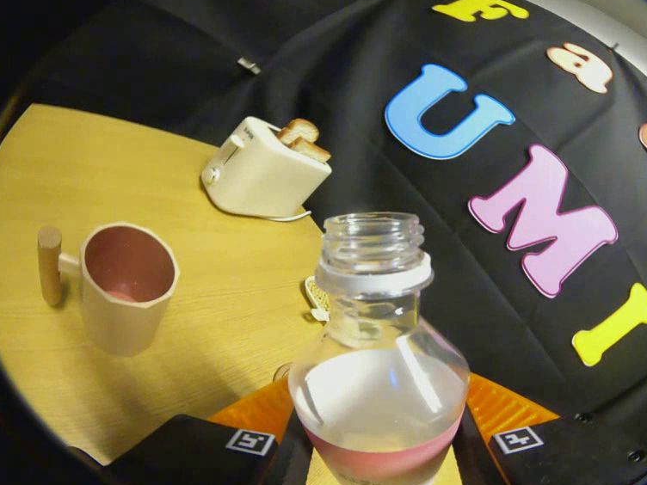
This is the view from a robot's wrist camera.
The distance from the camera to the toaster seen at column 262, row 176 comes out to 45.9 cm.
The distance from the camera to the point at column 230, row 430 comes out to 7.4 cm.
The point at column 481, row 131 lies at roughly 60.2 cm from the camera.
The estimated distance from the point at column 534, row 418 to the toaster seen at column 262, row 176 is 48.0 cm.
From the viewpoint of this photo, the point at column 249, row 331 is 33.2 cm away.
Measured from the camera, the closer of the point at column 478, row 171 and the point at column 403, row 189 is the point at column 478, row 171.
